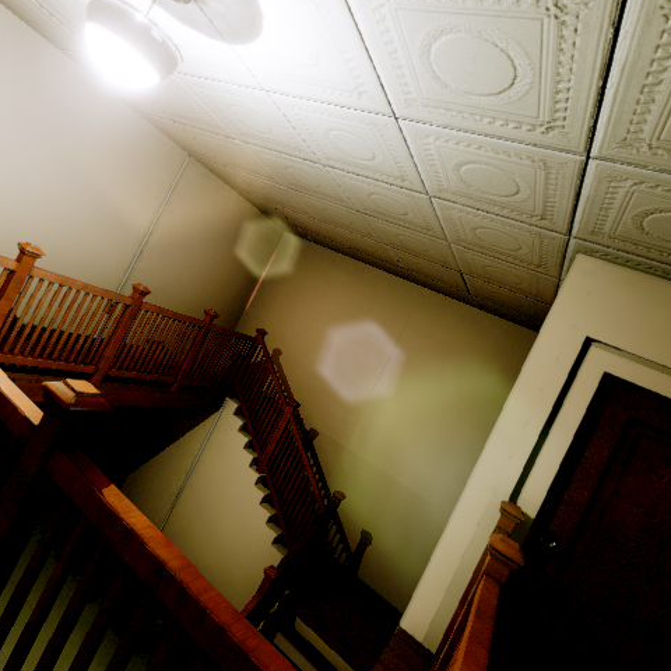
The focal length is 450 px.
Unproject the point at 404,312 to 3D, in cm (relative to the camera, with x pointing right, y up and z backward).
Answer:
(108, 40, -724)

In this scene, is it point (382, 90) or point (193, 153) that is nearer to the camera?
point (382, 90)

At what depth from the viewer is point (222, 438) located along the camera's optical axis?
20.8 feet

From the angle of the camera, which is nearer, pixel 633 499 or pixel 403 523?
pixel 633 499

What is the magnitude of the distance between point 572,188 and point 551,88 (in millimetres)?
781

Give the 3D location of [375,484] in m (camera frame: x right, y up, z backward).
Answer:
(0.57, -2.19, -6.97)

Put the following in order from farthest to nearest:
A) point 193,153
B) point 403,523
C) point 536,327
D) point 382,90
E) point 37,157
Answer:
point 403,523 > point 536,327 > point 193,153 > point 37,157 > point 382,90

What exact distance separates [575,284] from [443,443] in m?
4.03

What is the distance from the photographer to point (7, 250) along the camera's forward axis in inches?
176

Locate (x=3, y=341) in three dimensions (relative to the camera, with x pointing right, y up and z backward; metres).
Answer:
(-3.25, -0.05, -4.19)

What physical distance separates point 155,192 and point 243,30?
3.87 m

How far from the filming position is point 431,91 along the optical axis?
82.0 inches

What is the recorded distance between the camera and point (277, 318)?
26.5ft

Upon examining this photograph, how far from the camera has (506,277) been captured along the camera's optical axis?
4545 millimetres

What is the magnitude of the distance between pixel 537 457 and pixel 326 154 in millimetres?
2667

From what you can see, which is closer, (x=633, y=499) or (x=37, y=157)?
(x=633, y=499)

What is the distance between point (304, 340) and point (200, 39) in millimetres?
5579

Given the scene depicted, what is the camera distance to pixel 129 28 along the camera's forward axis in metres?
1.83

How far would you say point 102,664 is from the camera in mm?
5268

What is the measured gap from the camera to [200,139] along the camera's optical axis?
15.7 ft

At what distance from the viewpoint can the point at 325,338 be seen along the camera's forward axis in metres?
7.67

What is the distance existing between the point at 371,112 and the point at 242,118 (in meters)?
1.51

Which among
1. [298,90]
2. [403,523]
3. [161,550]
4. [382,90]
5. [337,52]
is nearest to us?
[161,550]
